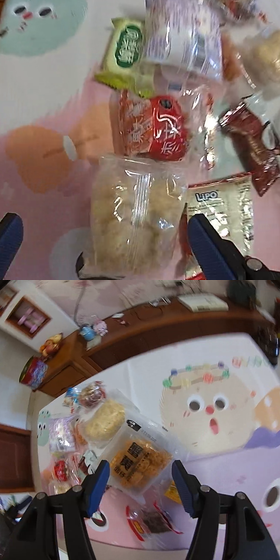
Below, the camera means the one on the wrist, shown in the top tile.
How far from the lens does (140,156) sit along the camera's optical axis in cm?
15.4

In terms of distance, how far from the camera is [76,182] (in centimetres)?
16.6

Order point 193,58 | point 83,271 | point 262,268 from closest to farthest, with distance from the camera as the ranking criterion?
point 262,268, point 83,271, point 193,58

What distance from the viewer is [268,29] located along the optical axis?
0.703ft

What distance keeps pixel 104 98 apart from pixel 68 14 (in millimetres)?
103

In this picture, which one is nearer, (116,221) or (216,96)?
(116,221)

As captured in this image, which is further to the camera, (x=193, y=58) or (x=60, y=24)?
(x=60, y=24)

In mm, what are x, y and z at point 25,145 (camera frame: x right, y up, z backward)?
(-93, -4, -168)

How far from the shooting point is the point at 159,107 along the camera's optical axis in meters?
0.15

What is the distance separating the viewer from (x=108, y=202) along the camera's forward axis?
0.14 metres

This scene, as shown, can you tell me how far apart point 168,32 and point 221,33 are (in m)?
0.07

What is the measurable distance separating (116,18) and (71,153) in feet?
0.41

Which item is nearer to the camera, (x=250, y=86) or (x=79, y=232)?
(x=79, y=232)

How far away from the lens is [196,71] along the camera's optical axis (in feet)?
0.53

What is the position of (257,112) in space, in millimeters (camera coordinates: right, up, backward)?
(99, 24, -170)

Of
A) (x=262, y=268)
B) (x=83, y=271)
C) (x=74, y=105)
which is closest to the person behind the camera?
(x=262, y=268)

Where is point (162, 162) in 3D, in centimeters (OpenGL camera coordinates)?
(1.6, -1.5, -15.9)

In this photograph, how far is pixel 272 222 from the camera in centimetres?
17.3

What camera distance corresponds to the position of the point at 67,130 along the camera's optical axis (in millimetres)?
173

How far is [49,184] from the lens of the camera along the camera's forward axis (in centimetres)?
16.4

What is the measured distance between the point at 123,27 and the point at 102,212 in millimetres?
147

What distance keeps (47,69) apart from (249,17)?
21.4cm

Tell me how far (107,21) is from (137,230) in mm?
184
